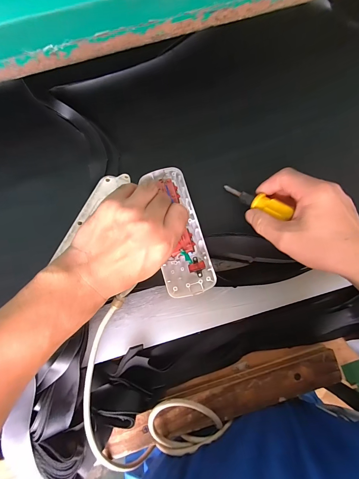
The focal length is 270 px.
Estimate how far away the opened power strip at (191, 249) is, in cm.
32.3
